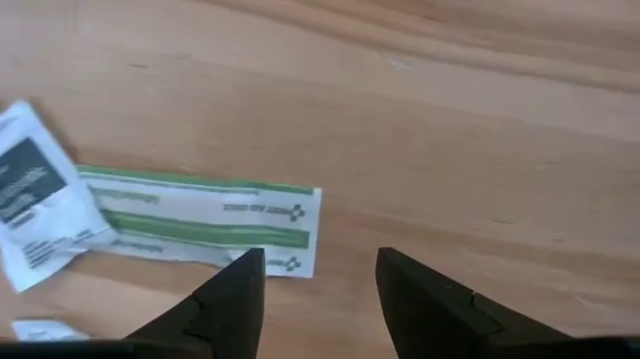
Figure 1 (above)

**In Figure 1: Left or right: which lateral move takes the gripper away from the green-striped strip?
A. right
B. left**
A

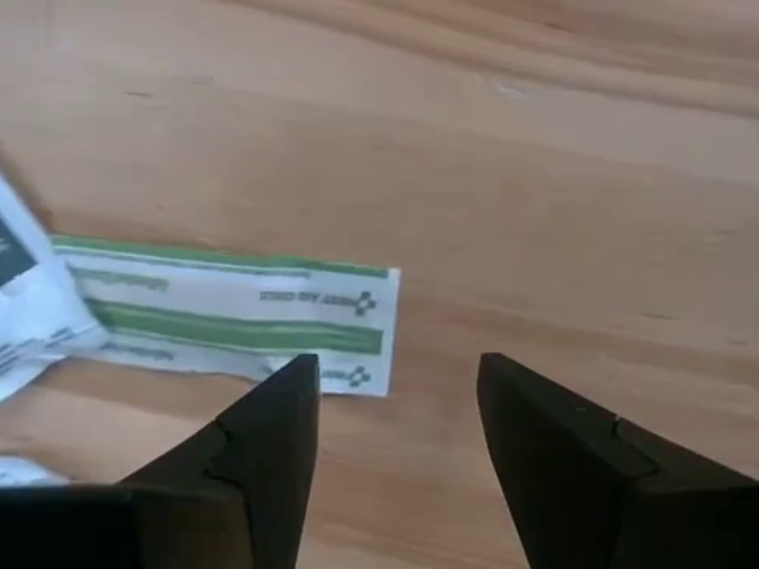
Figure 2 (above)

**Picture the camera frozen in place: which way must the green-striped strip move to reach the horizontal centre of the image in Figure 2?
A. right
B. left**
A

